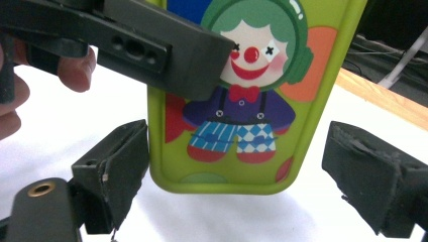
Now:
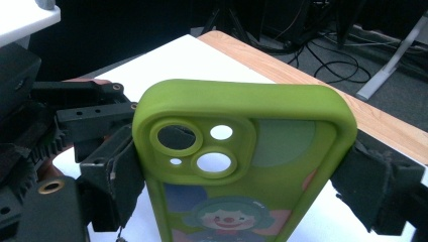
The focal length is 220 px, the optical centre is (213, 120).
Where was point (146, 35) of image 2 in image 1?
hidden
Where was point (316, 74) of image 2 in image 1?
hidden
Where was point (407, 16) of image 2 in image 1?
[410, 28]
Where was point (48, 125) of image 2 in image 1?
out of view
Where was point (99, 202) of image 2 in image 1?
on the gripper
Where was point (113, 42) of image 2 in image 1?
hidden
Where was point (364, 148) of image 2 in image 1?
on the gripper
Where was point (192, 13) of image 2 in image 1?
hidden
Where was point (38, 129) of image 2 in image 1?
out of view
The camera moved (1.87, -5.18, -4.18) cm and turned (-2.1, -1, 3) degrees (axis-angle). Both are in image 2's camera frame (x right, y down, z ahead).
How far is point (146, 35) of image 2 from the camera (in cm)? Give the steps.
Match in image 1: hidden, so can't triangulate
Depth by eye ≈ 107.9 cm
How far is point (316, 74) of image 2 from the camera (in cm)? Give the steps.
Match in image 1: hidden, so can't triangulate
Depth by eye ≈ 147.1 cm
